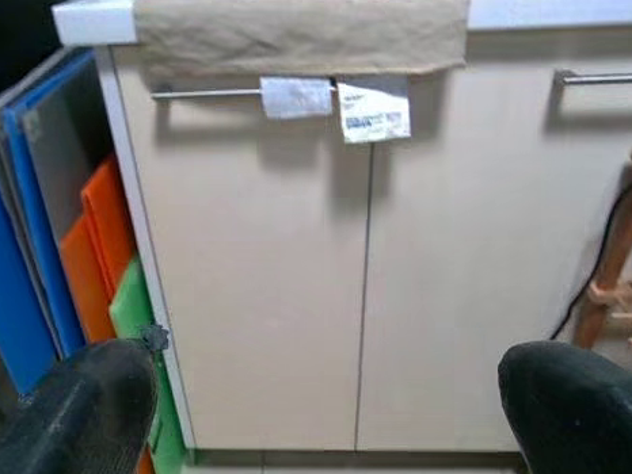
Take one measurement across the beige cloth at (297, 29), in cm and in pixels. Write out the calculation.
Real size ≈ 32.0 cm
Endpoints: (137, 29), (465, 29)
Size in the image = 465 - 137 = 328 px
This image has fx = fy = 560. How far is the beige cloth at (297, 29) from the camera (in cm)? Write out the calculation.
Depth = focal length × real size / size in the image = 560 × 32.0 / 328 = 54.6 cm
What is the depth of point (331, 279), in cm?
73.3
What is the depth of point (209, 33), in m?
0.547
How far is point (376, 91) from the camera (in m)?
0.560
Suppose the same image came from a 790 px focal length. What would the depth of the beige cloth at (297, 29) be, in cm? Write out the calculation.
Depth = focal length × real size / size in the image = 790 × 32.0 / 328 = 77.1 cm
